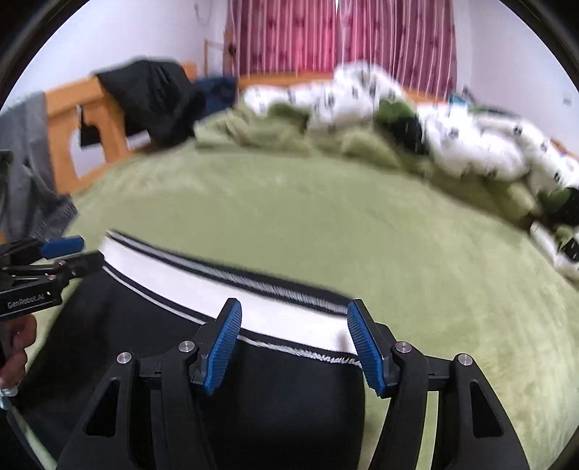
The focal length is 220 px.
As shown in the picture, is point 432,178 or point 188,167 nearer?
point 432,178

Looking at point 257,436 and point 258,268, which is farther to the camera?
point 258,268

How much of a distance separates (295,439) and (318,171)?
1.676 feet

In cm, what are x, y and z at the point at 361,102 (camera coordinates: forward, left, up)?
(50.5, -18.9, 40.1)

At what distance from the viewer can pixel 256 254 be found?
28.1 centimetres

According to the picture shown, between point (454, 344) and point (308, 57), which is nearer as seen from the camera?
point (454, 344)

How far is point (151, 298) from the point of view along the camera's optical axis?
0.511 feet

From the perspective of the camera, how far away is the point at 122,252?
0.189m

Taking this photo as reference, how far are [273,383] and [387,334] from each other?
72 mm

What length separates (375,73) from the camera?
482 mm

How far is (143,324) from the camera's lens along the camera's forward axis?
138 millimetres

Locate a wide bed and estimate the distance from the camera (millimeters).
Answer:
(326, 224), 337 millimeters

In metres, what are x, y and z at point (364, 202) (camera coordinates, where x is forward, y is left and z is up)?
(0.396, -0.132, 0.082)

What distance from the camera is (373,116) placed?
1.730 ft

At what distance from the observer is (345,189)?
44.0cm

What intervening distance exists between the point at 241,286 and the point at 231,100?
0.946 m

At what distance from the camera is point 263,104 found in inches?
24.43

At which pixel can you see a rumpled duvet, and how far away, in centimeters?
(470, 145), 35.2 centimeters

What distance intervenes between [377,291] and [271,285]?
5.41 inches
